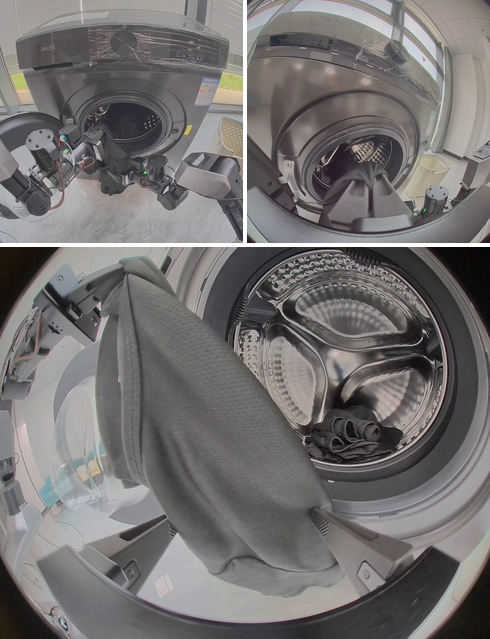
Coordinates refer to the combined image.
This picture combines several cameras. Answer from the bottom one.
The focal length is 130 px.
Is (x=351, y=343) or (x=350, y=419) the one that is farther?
(x=351, y=343)

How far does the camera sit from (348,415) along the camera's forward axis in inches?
7.43

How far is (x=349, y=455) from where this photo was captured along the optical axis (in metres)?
0.165

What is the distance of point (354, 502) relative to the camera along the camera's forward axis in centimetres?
10.5

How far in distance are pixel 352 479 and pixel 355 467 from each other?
0.025m

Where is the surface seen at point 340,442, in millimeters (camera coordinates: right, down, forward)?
(145, 0, 177)

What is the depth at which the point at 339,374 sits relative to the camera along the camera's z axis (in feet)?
0.877

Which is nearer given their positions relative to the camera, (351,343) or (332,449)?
(332,449)

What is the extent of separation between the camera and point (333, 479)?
15.5 cm

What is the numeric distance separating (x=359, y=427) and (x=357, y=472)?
7.1 centimetres

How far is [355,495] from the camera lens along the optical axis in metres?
0.112

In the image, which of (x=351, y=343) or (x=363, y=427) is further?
(x=351, y=343)

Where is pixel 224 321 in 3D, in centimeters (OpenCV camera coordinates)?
(-3.0, -17.5, 14.8)

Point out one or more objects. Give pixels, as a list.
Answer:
- dark garment [214, 451]

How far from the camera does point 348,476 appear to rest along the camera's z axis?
144mm

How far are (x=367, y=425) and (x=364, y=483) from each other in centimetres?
9.8

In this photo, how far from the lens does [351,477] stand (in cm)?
14.0
